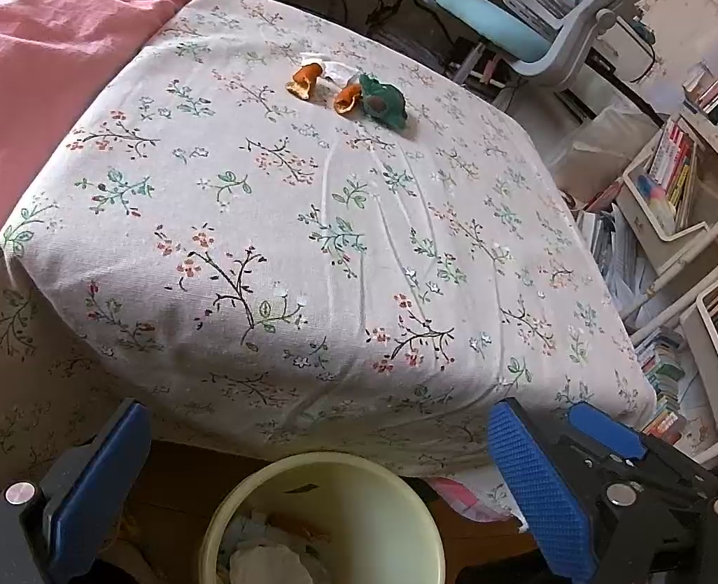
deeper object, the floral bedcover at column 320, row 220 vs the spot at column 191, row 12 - the spot at column 191, row 12
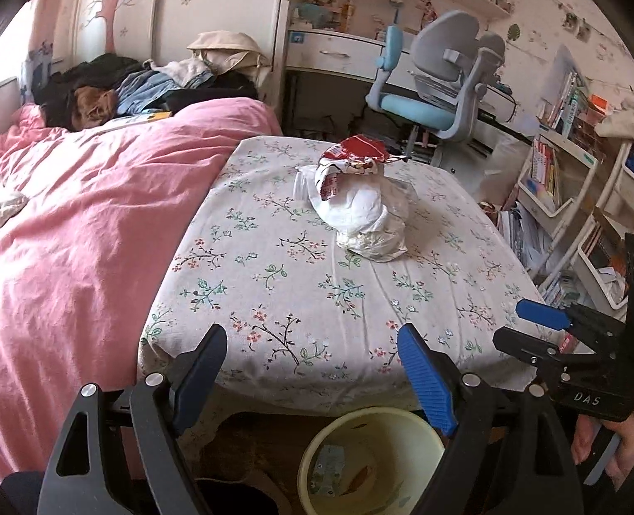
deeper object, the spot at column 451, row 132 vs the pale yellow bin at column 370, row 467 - the spot at column 451, row 132
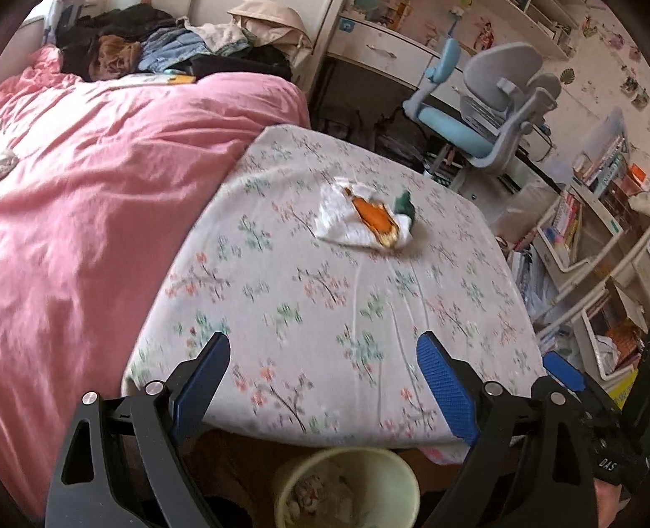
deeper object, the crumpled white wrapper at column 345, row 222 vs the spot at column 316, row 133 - the spot at column 316, row 133
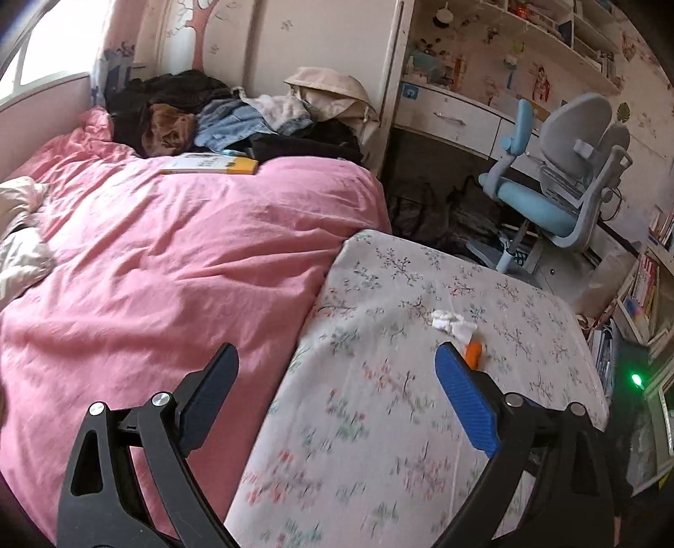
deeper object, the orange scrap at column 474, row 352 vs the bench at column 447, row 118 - the bench
